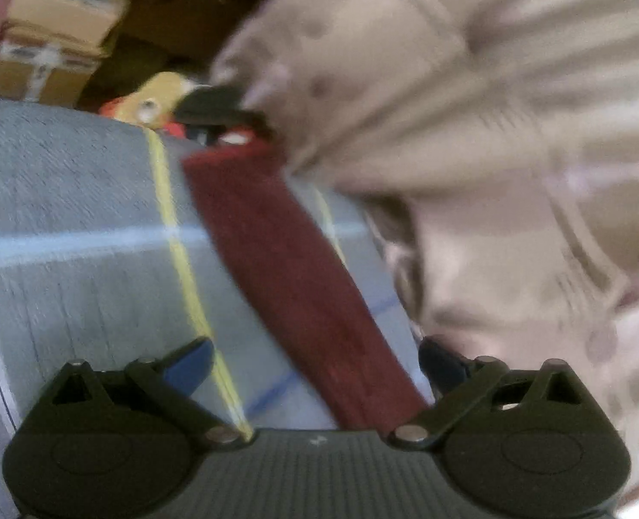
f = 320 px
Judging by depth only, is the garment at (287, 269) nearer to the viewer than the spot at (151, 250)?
No
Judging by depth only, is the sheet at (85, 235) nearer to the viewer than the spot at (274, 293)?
Yes
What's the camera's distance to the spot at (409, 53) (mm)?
It's about 477 mm away.
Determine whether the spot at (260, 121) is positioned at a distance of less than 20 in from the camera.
No
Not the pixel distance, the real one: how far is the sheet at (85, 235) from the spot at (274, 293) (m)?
It's about 0.123 m.
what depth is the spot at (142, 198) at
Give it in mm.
About 146 mm.
